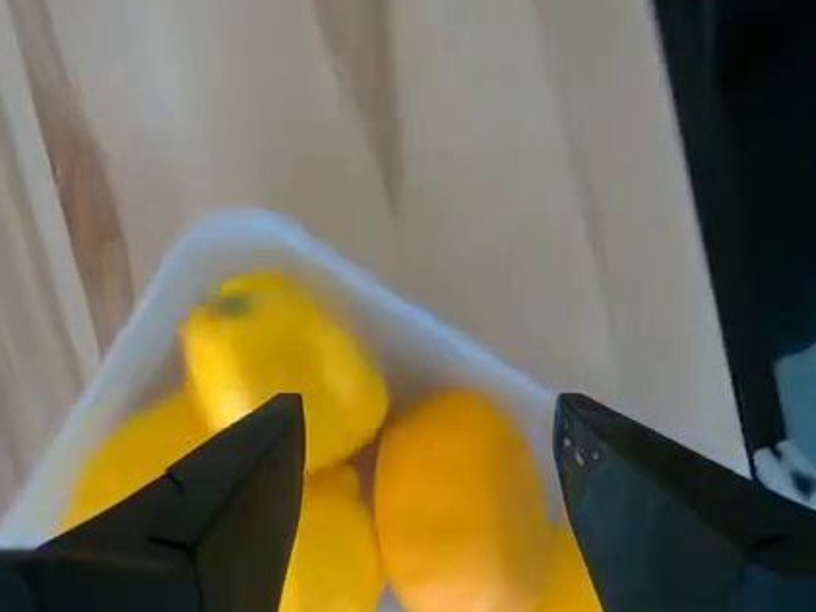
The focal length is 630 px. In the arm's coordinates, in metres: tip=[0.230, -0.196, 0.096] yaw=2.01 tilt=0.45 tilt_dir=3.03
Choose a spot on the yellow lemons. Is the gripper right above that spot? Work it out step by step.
Yellow lemons: pixel (280, 368)
Spot straight below the gripper: (365, 397)
Offset right in the picture ~ -0.023 m
Offset up in the picture ~ 0.009 m
Picture right, in the arm's axes = (cos(yaw), sin(yaw)) = (cos(2.01), sin(2.01)) = (-0.425, 0.905)
Picture up, in the arm's axes = (-sin(yaw), cos(yaw)) = (-0.905, -0.425)
Move = offset right * picture right + offset up * picture up = -0.023 * (-0.425, 0.905) + 0.009 * (-0.905, -0.425) = (0.002, -0.025) m
Goal = tip + move = (0.230, -0.196) + (0.002, -0.025) = (0.232, -0.221) m
Length of the move = sqrt(0.002**2 + (-0.025)**2) = 0.025 m
Lined up (within 0.02 m)? 0.025 >= 0.02, so no
